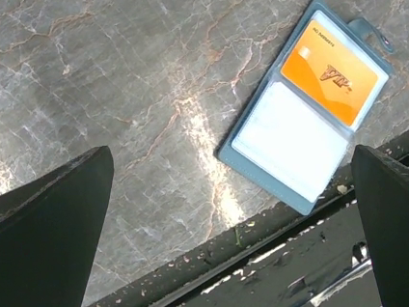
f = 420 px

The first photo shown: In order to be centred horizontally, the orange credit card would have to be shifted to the left.
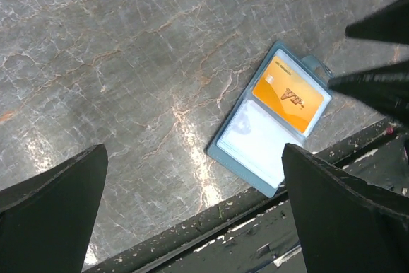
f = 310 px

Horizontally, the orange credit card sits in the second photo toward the right.
